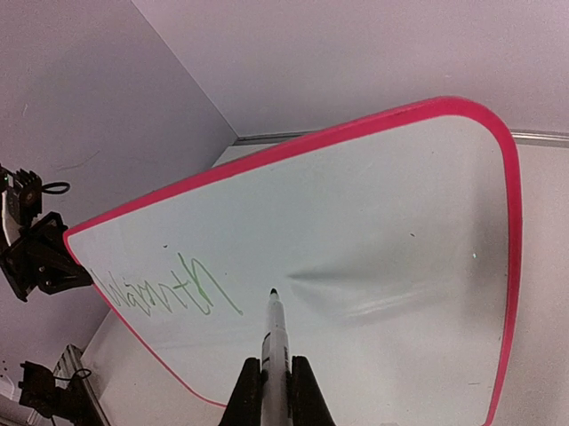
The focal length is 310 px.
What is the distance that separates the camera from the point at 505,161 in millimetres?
91

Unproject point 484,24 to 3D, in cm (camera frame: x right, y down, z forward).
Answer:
(28.6, -26.4, 30.0)

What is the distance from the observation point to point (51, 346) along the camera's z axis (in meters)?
0.561

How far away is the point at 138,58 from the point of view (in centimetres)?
65.4

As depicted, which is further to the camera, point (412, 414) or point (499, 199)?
point (412, 414)

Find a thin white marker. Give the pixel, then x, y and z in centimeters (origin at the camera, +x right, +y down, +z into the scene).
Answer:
(273,342), at (-0.2, 4.7, 10.5)

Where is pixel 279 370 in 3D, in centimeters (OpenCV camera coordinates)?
(0.0, 4.8, 8.6)

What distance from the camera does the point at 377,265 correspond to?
137mm

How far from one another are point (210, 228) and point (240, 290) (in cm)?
4.7

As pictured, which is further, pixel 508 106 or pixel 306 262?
pixel 508 106

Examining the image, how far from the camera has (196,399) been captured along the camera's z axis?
37.8 centimetres

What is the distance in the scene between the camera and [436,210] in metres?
0.112

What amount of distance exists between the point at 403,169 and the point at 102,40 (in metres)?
0.781

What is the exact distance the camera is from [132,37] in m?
0.629

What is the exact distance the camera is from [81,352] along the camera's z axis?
1.979ft

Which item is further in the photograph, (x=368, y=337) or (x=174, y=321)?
(x=174, y=321)

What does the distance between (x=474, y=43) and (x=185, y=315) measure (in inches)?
19.63

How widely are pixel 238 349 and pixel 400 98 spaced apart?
1.588 ft
